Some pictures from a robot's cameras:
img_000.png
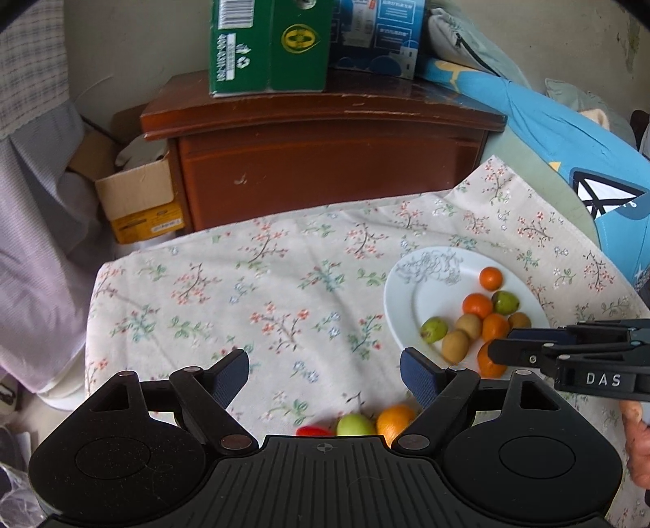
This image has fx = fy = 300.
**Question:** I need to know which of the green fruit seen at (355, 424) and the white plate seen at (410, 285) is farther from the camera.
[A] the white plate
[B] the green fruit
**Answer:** A

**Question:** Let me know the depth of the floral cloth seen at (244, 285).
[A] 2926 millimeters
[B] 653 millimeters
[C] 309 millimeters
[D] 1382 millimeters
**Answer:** C

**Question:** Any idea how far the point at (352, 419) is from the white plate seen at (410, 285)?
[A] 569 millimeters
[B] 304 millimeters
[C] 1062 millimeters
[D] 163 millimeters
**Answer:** D

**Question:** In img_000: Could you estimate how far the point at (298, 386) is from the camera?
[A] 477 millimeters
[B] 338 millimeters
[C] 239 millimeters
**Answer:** C

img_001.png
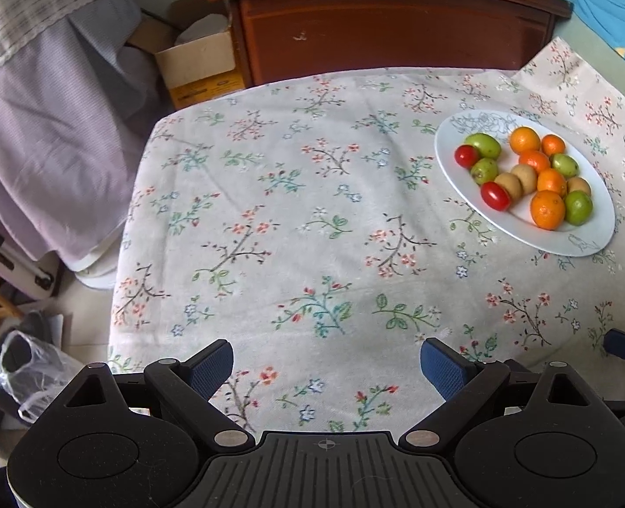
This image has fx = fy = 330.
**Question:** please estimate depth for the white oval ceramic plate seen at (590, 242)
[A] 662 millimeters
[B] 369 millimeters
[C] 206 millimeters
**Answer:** C

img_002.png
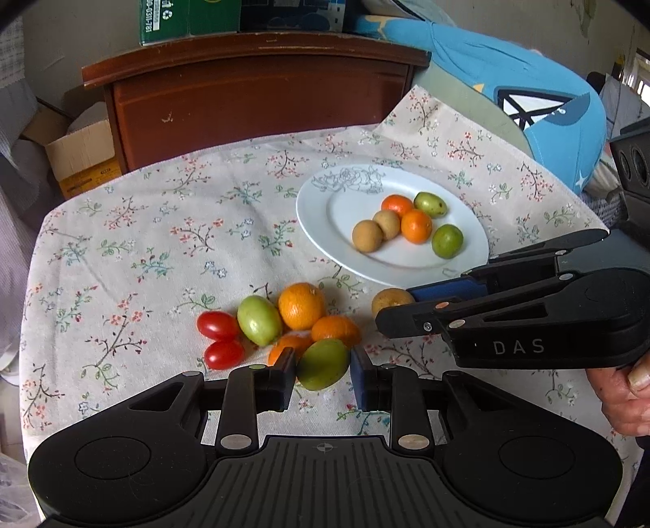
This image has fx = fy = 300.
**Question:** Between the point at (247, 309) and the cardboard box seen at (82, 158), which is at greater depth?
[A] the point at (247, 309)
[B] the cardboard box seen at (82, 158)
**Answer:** B

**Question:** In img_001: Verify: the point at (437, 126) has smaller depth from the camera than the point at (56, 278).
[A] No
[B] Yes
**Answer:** B

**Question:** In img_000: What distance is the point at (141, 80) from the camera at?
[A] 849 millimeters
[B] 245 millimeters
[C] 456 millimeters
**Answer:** C

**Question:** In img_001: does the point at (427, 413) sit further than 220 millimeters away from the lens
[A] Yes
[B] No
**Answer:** B

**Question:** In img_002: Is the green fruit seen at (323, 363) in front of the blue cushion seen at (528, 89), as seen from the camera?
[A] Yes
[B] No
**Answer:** A

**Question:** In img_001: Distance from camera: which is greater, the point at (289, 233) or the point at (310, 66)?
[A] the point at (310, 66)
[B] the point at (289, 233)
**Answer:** A

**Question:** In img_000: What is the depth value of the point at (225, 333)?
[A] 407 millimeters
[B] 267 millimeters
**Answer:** B

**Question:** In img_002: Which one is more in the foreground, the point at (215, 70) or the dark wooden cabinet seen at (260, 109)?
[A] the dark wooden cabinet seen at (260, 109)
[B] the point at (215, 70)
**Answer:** B

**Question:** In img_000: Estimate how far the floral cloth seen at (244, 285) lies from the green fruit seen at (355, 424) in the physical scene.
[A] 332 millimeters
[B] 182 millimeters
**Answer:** B

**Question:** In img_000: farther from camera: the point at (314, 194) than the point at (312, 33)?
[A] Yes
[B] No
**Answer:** A

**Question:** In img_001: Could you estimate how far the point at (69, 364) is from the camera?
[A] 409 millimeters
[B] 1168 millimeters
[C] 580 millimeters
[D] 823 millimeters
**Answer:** A

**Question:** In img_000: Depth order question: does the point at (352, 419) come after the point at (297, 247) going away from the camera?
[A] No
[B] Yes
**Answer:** A

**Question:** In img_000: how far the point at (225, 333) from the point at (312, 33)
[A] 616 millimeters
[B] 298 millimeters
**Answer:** B

